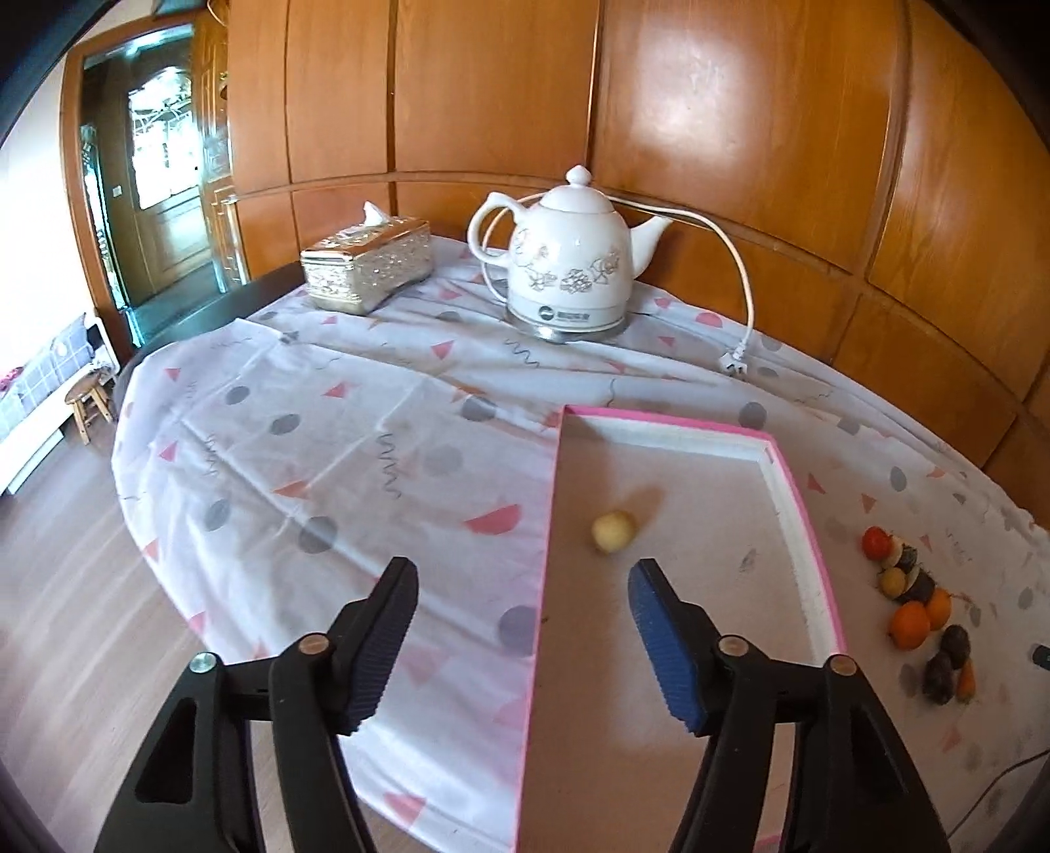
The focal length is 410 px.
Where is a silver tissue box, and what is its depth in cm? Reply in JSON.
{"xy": [355, 268], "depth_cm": 44.3}
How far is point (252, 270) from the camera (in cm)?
100.6
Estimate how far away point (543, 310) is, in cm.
43.0
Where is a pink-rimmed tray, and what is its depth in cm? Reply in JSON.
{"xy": [713, 496], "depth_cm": 28.5}
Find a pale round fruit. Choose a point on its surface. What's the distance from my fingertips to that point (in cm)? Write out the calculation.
Where the fingertips would meet: at (521, 562), depth ≈ 13.1 cm
Pale round fruit: at (614, 528), depth ≈ 24.2 cm
Forward = object depth − fingertip depth = 24.2 − 13.1 = 11.1 cm
Right of the fingertips ≈ 5.7 cm
Down from the fingertips ≈ 0.9 cm
Distance = √(forward² + right² + down²) = √(11.1² + 5.7² + 0.9²) = 12.5 cm
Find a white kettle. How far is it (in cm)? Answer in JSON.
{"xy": [574, 258], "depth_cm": 38.2}
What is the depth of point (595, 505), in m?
0.276
